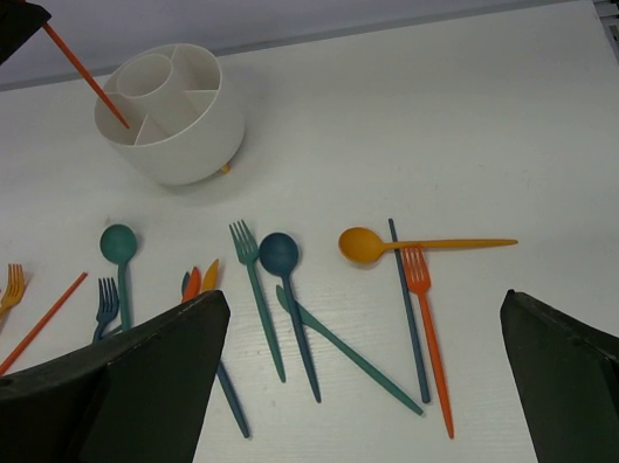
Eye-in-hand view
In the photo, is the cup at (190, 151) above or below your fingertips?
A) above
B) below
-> A)
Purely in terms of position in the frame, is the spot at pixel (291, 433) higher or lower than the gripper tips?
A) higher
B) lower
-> B)
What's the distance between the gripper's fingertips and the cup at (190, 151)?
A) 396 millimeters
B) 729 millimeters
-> A)
